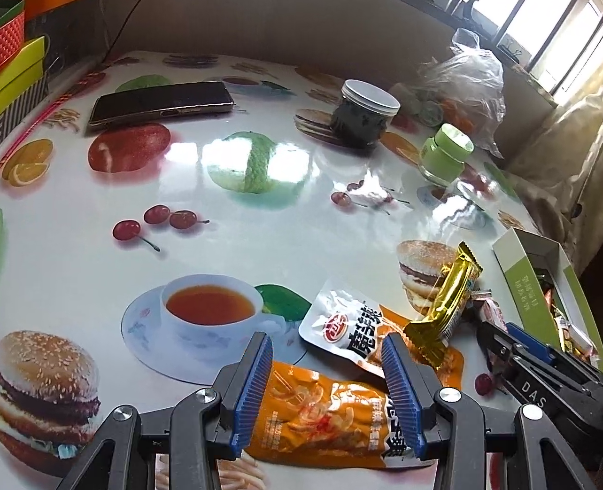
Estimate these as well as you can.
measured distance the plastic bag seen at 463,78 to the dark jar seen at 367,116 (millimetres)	250
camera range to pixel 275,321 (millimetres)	164
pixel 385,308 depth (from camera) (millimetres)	189
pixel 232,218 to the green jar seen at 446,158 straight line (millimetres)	251
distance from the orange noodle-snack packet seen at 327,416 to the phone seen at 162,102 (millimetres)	320
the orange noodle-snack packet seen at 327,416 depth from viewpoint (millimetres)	129
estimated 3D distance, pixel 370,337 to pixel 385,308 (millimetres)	31
